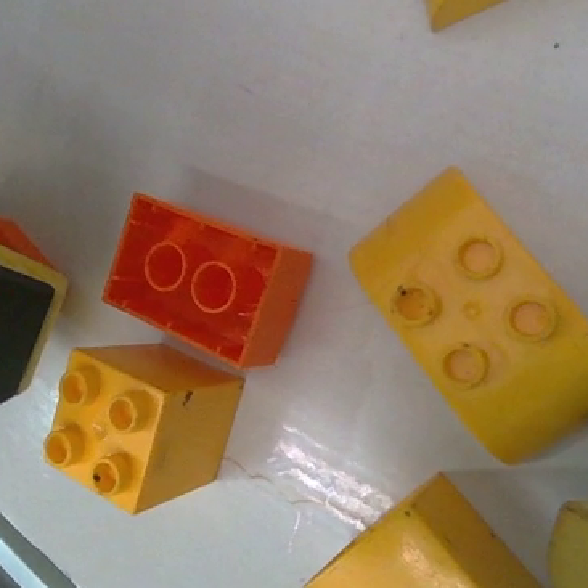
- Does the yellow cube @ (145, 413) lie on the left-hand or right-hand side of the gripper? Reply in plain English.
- My answer: left.
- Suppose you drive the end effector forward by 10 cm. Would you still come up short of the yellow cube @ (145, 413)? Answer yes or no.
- No
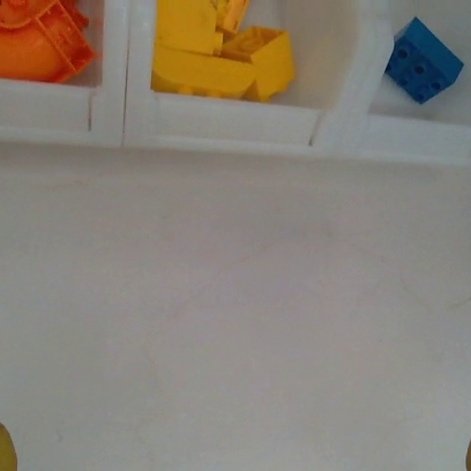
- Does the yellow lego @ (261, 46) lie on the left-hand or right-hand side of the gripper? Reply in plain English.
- My answer: right.
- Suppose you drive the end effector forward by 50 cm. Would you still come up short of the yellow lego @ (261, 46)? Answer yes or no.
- No
